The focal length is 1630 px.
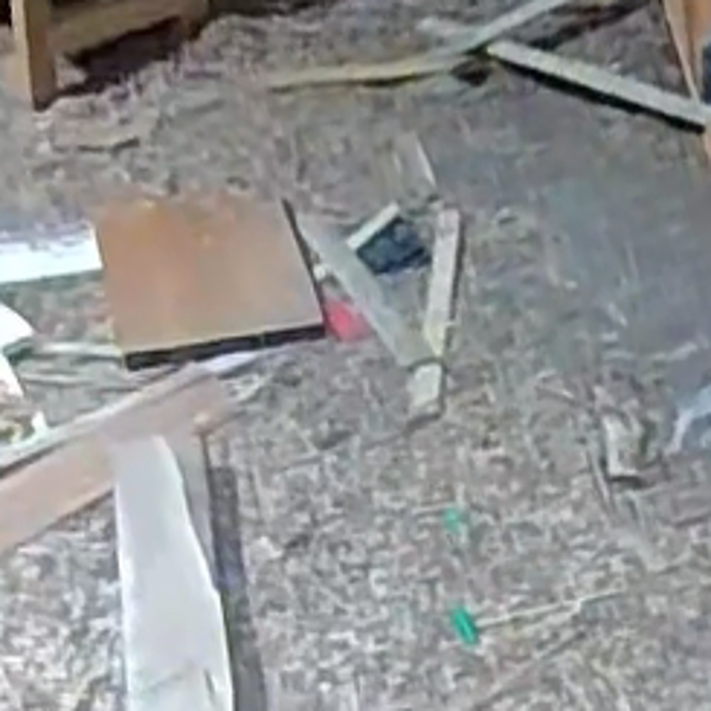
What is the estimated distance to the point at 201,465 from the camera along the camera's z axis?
1.486 m

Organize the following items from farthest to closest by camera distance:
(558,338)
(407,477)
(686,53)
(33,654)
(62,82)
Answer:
(62,82), (686,53), (558,338), (407,477), (33,654)

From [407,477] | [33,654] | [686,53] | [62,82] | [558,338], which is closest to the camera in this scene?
[33,654]

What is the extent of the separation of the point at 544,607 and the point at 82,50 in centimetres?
113.7

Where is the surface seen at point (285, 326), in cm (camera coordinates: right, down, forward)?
(-7.0, -2.8, 163.0)

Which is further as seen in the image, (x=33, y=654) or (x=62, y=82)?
(x=62, y=82)

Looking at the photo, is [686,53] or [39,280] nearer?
[39,280]

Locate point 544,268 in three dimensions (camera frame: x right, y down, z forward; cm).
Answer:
(19.3, -8.8, 169.7)

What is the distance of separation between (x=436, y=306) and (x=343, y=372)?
13.7 cm

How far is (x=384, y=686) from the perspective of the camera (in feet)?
4.137

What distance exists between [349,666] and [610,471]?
31.3 cm

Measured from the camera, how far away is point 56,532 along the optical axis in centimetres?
141.5

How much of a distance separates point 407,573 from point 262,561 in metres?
0.125

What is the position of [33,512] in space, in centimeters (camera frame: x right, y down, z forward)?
(-28.4, 13.8, 142.0)

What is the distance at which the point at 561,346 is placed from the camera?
5.259ft

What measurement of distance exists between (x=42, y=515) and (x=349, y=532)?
273 mm

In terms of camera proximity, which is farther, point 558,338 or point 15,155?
point 15,155

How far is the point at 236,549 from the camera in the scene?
1401 millimetres

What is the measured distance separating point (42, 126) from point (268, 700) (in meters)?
0.974

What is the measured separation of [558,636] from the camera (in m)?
1.293

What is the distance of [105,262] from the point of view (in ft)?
5.637

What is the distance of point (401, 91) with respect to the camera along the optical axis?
2.123 meters

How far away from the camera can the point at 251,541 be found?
4.645 ft
